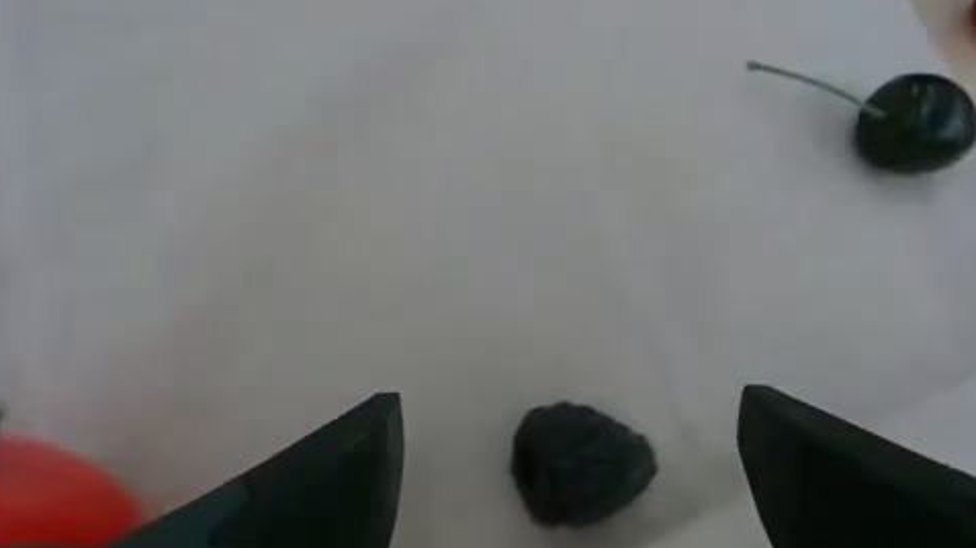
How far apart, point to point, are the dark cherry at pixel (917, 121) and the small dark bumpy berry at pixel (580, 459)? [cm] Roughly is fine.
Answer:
11 centimetres.
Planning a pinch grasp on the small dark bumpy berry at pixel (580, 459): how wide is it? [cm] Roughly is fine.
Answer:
3 centimetres.
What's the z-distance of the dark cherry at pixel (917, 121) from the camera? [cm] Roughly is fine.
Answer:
15 centimetres.
